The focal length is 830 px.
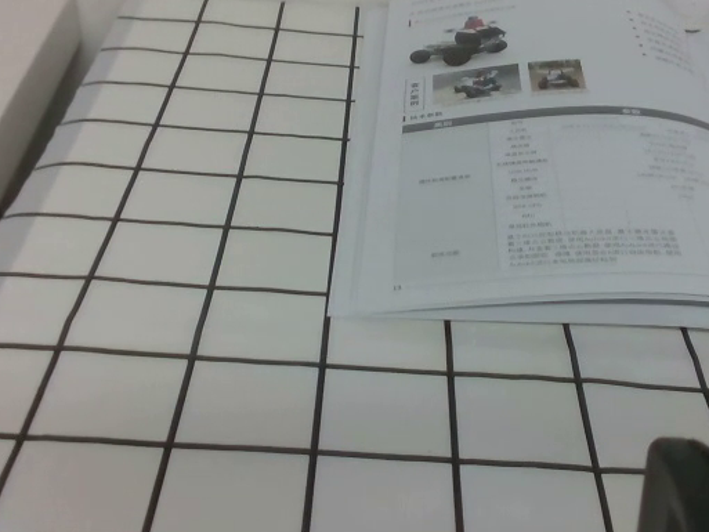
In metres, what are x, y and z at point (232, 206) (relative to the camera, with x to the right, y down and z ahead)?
(-0.055, -0.027, 0.384)

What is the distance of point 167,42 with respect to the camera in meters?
0.501

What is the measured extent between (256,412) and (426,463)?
0.205 feet

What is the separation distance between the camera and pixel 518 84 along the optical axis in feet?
1.426

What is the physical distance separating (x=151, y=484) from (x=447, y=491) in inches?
3.77

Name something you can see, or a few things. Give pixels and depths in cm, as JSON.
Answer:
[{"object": "raised white ledge", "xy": [2, 111], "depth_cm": 43.8}]

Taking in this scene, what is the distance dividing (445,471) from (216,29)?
339 mm

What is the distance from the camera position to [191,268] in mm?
350

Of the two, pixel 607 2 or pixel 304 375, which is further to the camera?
pixel 607 2

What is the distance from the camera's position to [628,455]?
284 mm

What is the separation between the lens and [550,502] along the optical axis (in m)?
0.269

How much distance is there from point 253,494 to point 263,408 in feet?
0.115

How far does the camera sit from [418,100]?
44.3 cm

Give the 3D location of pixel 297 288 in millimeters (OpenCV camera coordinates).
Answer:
(-23, 9, 343)

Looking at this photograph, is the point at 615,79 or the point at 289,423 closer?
the point at 289,423

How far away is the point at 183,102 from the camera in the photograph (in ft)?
1.477

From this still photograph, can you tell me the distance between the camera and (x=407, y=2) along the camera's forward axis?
1.761 ft

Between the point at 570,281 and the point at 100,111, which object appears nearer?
the point at 570,281
